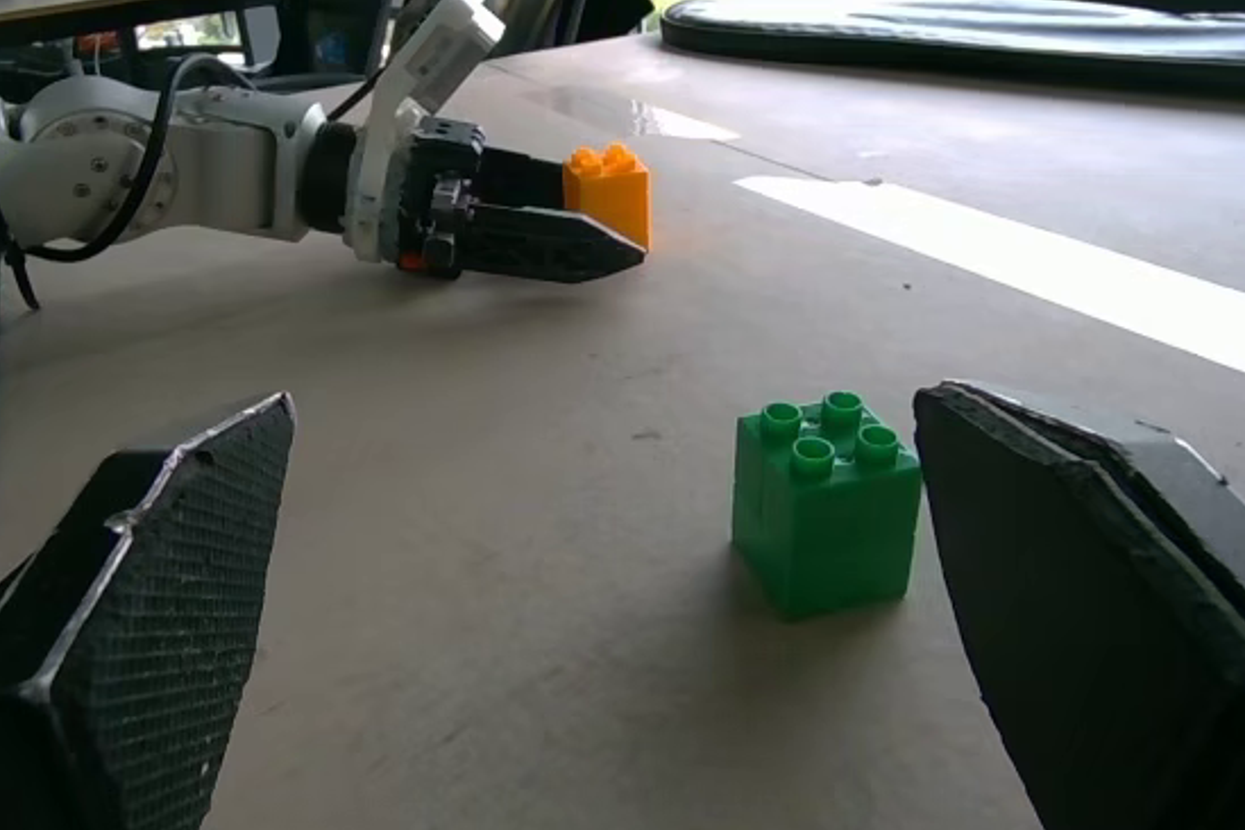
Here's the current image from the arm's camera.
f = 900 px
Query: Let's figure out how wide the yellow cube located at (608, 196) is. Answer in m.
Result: 0.036 meters
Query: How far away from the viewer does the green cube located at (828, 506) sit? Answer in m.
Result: 0.192 meters
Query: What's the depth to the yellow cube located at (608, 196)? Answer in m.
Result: 0.373 meters
